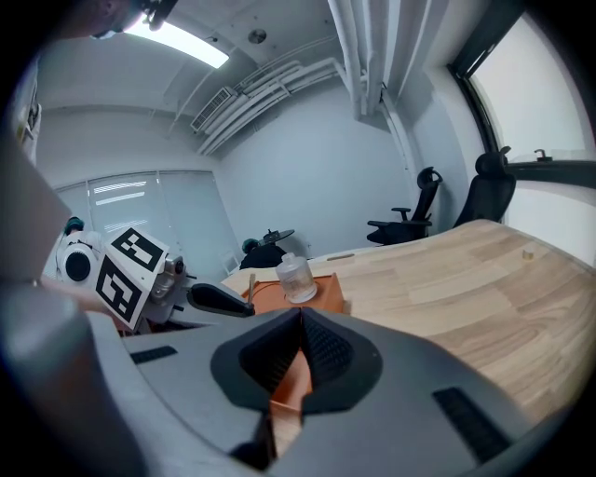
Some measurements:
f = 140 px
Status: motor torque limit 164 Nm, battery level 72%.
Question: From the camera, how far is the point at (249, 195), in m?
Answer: 2.42

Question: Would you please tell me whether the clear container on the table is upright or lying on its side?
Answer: The clear container is standing upright.

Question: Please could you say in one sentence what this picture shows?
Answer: It shows a wide-angle view from a gripper facing a wooden table in an office-like room with dark chairs and a window.

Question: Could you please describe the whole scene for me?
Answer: The view looks out over a gripper toward a light wooden table in a pale-walled room, with a clear container and an orange item on the table. Two dark office chairs stand by the far side of the table near a window, and pipes run along the ceiling. On the left there is a white device carrying black-and-white square markers.

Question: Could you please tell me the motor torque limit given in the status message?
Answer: 164 Nm

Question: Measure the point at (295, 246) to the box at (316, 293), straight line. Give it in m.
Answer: 2.16

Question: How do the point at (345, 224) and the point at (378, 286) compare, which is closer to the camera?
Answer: point at (378, 286)

